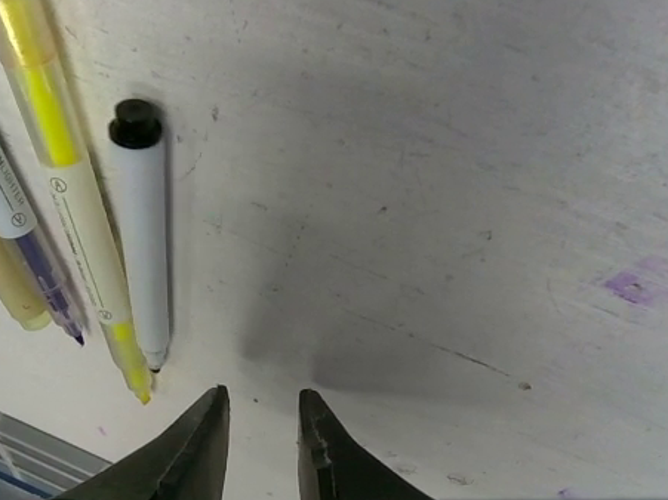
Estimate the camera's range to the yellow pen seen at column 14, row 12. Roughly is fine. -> 4 inches, roughly.
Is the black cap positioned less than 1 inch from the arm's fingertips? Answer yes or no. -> no
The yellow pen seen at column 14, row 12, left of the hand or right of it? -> It's left for the yellow pen seen at column 14, row 12.
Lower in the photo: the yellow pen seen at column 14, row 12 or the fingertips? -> The fingertips are lower in the photo.
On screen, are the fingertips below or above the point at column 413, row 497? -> In the 2D image, the fingertips are above the point at column 413, row 497.
